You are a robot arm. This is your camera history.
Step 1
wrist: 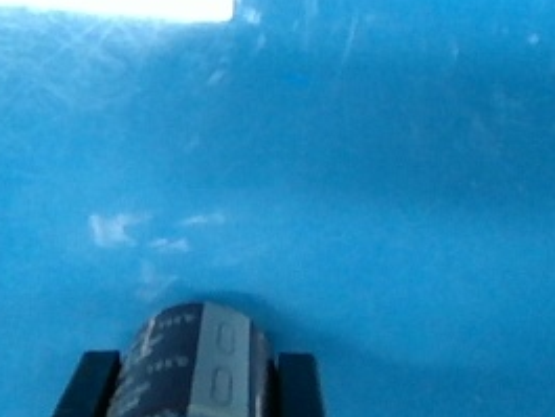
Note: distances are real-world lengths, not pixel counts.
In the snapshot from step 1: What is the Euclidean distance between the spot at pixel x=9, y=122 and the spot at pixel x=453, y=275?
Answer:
That's roughly 10 centimetres.
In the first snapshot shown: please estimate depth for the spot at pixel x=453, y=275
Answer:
Looks like 17 centimetres.
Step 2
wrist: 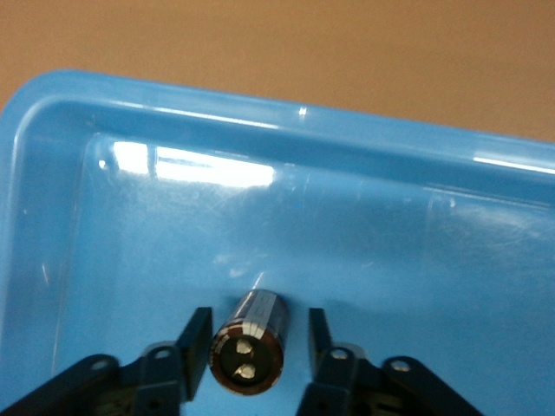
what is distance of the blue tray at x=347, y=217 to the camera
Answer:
It's 17 centimetres away.
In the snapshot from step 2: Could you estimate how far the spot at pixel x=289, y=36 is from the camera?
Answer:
About 17 centimetres from the camera.
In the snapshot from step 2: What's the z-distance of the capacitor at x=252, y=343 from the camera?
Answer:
Somewhere near 13 centimetres.
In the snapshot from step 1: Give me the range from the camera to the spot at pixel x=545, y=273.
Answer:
Roughly 17 centimetres.
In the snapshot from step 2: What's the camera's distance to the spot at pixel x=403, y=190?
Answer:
Somewhere near 17 centimetres.
